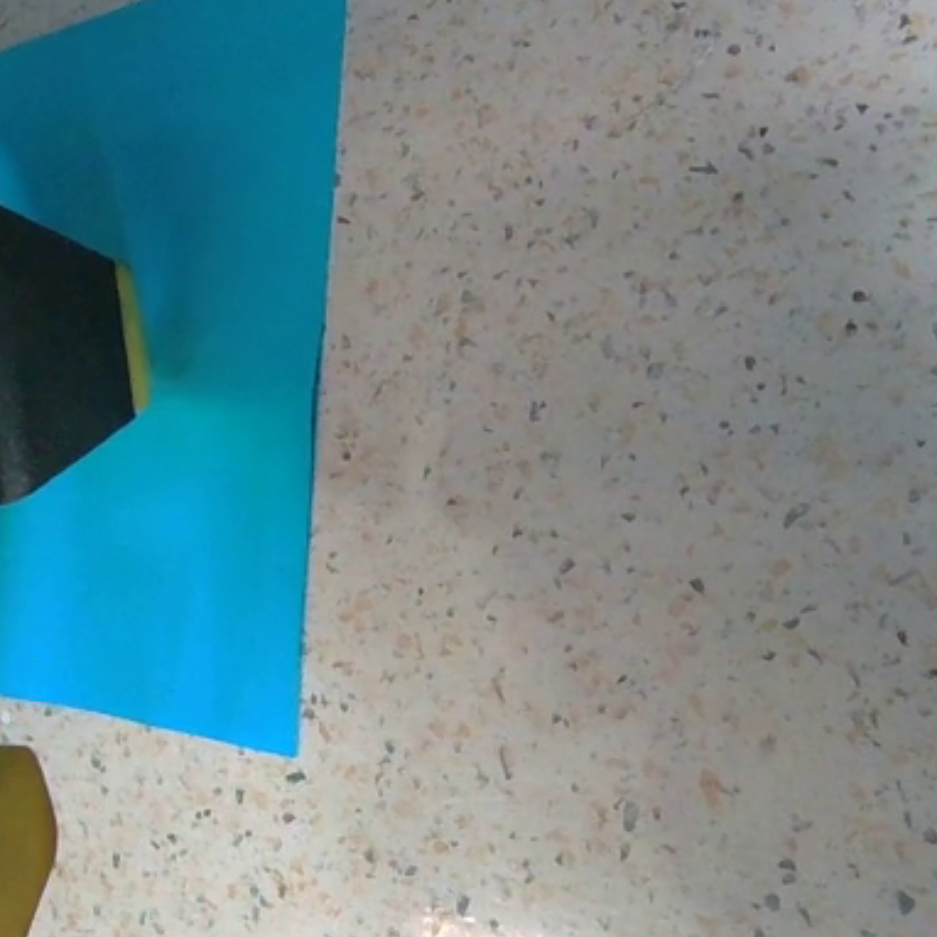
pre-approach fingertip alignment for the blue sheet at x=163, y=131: Left by 9.5 cm, up by 3.2 cm.
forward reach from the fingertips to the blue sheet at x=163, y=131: 19.9 cm.
